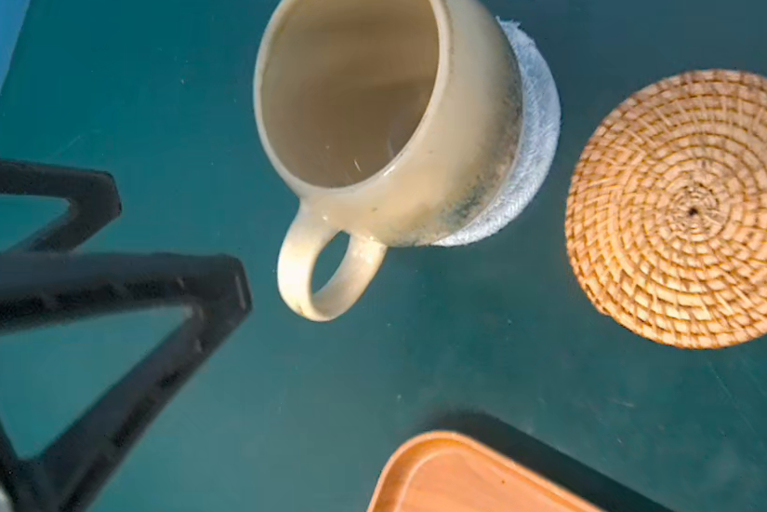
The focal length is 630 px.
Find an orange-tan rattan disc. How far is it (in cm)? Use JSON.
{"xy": [709, 208], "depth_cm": 25.3}
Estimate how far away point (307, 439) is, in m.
0.333
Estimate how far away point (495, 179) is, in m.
0.247
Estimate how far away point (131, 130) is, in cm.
41.7
